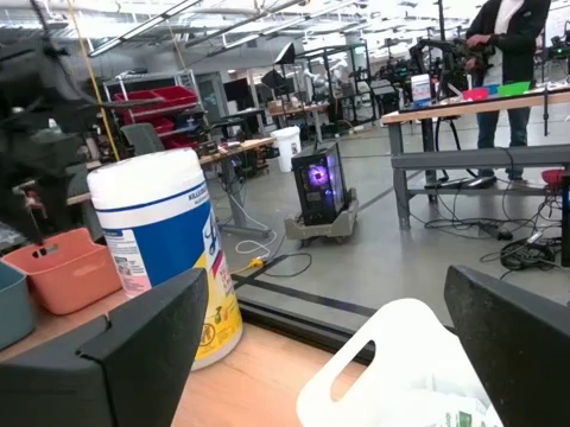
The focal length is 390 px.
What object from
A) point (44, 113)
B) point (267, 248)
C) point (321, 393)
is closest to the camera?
point (321, 393)

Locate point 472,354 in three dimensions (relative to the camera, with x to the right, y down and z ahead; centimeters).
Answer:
(4.6, 3.4, 9.2)

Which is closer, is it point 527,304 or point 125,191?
point 527,304

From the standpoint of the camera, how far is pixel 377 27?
15.548 feet

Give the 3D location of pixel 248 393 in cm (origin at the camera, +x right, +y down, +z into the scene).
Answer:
(-3.3, 16.2, 34.4)

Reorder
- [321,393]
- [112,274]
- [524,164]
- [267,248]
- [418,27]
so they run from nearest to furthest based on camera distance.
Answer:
[321,393] < [112,274] < [524,164] < [267,248] < [418,27]

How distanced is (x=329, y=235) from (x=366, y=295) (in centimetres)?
79.4

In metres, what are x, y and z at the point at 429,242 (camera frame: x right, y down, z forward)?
(0.883, 0.179, 2.332)

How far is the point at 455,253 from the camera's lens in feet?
7.026

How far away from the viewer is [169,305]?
0.265 feet

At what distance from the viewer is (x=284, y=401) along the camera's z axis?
326 mm

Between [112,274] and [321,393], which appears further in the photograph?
[112,274]

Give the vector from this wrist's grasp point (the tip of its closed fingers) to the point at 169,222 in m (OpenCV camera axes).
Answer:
(-0.111, -0.011, 0.221)

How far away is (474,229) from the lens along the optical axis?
93.63 inches

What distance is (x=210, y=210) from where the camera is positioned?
0.377 metres

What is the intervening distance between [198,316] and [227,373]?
30.8 centimetres

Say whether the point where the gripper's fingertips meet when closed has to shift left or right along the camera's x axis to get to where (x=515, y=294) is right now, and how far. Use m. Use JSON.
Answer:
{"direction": "right", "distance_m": 0.039}

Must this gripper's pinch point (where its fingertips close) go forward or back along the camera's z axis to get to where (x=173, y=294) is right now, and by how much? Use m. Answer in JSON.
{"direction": "back", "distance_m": 0.024}

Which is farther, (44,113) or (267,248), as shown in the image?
(267,248)

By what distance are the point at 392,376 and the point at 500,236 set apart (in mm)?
2270

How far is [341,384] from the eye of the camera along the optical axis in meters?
0.329

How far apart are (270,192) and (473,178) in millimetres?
2001

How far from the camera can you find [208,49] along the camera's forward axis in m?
4.576

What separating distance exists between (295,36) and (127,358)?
524.0cm

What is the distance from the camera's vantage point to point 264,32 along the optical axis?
4.612 meters

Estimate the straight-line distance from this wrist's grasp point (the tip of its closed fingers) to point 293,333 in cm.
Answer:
32.2

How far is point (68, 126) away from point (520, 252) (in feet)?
7.178
